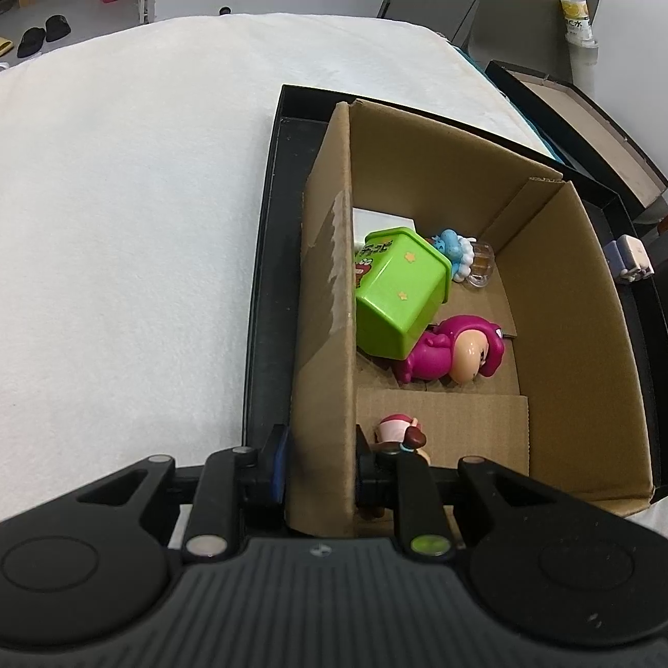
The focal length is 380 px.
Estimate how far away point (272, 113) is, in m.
0.298
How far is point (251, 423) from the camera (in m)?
0.195
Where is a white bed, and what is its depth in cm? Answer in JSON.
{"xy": [92, 232], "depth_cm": 22.1}
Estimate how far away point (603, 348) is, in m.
0.172
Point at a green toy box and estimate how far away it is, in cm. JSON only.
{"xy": [398, 291], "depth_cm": 17.8}
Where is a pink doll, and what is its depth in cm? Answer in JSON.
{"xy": [457, 352], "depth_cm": 19.9}
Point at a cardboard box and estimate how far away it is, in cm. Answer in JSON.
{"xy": [575, 329], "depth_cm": 19.2}
